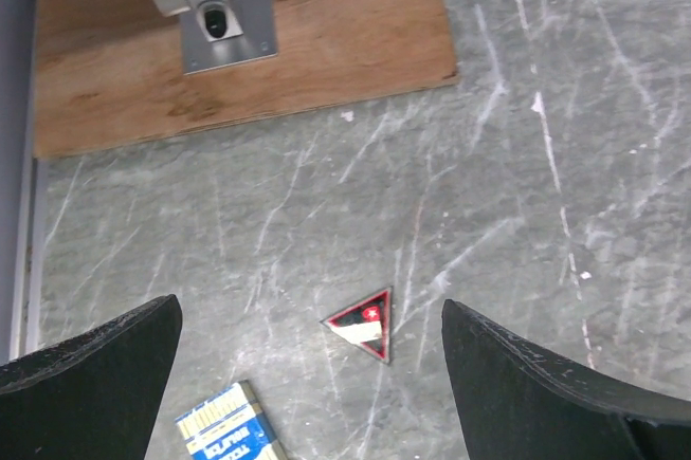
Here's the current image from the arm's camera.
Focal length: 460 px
How much more forward travel do the fingers need to be level with the red triangle?
(A) 3.4 centimetres
(B) 12.5 centimetres
(C) 8.1 centimetres
(D) 5.2 centimetres
-> (B) 12.5 centimetres
How much lateral travel brings the tool tip in line with the red triangle?
(A) left 3.1 centimetres
(B) right 3.1 centimetres
-> (B) right 3.1 centimetres
What distance is the wooden board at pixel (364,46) from the robot's fingertips?
(A) 22.0 centimetres
(B) 37.6 centimetres
(C) 7.5 centimetres
(D) 12.9 centimetres
-> (B) 37.6 centimetres
